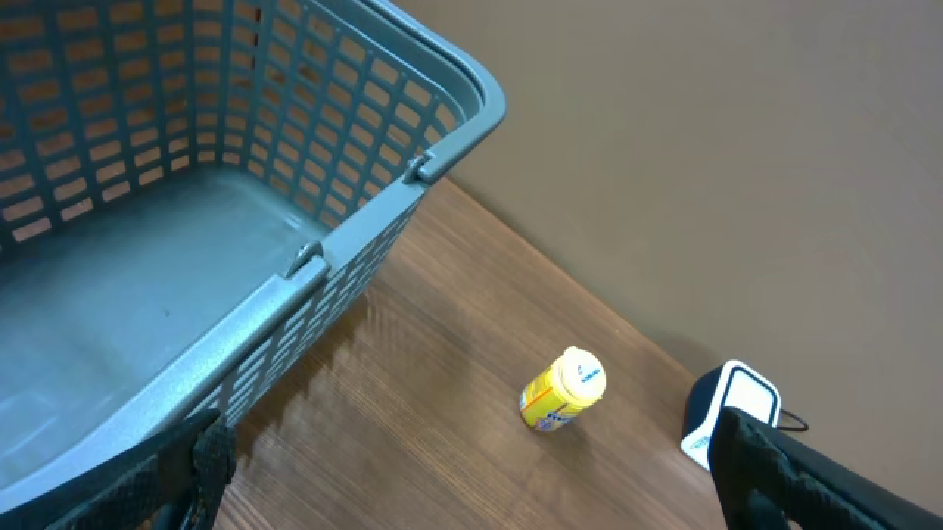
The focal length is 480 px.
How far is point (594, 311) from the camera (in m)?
0.703
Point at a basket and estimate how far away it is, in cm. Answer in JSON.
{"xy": [233, 131], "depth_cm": 50.5}
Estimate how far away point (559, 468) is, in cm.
51.2
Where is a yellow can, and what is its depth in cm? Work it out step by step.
Pixel: (565, 390)
Endpoints: (544, 372), (580, 411)
Span in the image = sqrt((580 - 544)**2 + (411 - 372)**2) = 53 px
Actual span ~ 5.2 cm
Distance from the camera = focal length * actual span / span in the image = 480 * 5.2 / 53 = 47.1 cm
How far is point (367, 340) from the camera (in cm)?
51.2
